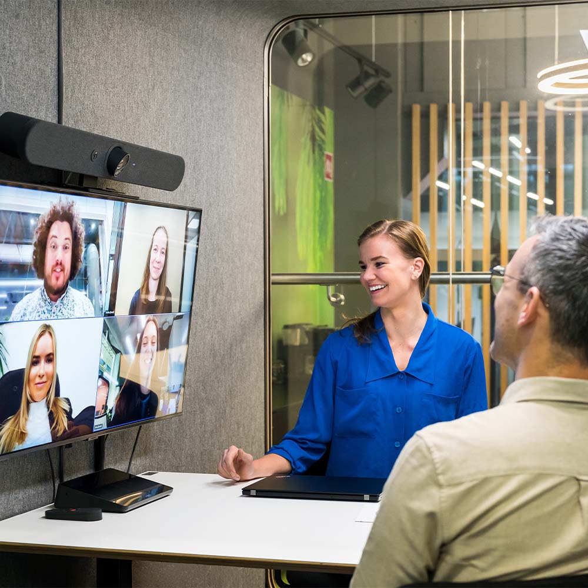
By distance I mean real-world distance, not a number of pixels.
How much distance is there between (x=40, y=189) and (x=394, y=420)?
132 centimetres

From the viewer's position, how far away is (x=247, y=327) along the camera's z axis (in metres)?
3.50

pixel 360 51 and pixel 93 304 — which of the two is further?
pixel 360 51

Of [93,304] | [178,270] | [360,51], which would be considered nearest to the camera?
[93,304]

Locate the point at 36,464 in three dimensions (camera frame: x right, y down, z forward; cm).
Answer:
(-69, 46, 211)

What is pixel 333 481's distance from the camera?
2.27m

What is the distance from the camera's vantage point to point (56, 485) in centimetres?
218

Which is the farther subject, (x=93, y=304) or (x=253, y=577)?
(x=253, y=577)

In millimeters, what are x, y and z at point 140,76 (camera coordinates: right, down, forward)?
(-511, -724, 2609)

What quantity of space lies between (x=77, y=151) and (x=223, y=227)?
123 centimetres

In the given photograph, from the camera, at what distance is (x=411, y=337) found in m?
2.62

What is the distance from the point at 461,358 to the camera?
8.43 feet

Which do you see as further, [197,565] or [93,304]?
[197,565]

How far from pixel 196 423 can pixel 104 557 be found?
1322 mm

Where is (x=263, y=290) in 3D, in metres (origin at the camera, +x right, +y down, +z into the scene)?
(-0.14, -0.02, 3.68)

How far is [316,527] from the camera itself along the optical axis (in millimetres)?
1856

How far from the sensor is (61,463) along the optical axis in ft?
7.21

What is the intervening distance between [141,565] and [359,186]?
75.4 inches

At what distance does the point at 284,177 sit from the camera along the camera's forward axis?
372cm

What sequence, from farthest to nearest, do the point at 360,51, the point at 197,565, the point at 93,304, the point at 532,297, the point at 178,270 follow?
the point at 360,51, the point at 197,565, the point at 178,270, the point at 93,304, the point at 532,297

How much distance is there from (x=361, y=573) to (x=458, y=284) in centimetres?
257

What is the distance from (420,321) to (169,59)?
1.28m

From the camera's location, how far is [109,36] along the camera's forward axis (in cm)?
243
